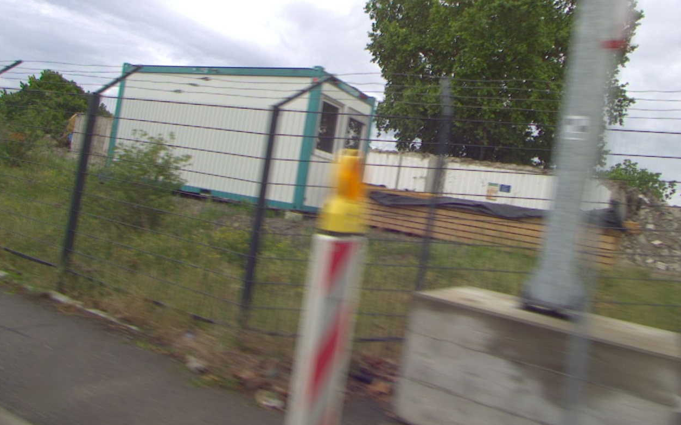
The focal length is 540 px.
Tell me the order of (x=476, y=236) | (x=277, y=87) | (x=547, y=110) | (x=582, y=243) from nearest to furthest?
(x=582, y=243) → (x=476, y=236) → (x=277, y=87) → (x=547, y=110)

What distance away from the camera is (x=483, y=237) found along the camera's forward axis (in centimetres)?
950

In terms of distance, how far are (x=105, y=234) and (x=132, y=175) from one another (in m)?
1.20

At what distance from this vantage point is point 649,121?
4.40 metres

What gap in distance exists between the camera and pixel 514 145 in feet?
136

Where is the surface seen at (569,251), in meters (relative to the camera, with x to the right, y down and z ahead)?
(1.44, 0.23, 3.30)

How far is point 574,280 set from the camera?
10.8 feet

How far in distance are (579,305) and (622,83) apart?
1.51 meters

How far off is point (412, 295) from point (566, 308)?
3.03 meters

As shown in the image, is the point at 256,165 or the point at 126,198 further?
the point at 256,165

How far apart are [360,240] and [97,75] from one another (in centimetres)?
517

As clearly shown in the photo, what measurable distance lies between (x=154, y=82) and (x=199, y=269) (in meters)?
7.20

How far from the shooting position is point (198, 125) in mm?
12258

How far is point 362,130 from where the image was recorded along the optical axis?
493 inches

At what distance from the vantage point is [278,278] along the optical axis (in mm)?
6582

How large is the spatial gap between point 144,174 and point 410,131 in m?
32.7

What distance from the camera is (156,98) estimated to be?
13039 millimetres

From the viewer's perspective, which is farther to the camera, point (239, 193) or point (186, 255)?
point (239, 193)

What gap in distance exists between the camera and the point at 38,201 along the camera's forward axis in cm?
1127

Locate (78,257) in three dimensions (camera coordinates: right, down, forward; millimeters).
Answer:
(-2686, 446, 5653)

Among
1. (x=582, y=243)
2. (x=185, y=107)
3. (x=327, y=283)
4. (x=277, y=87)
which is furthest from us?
(x=185, y=107)

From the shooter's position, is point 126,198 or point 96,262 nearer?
point 96,262

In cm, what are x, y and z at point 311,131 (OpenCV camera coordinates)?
(-56, -153, 1059)
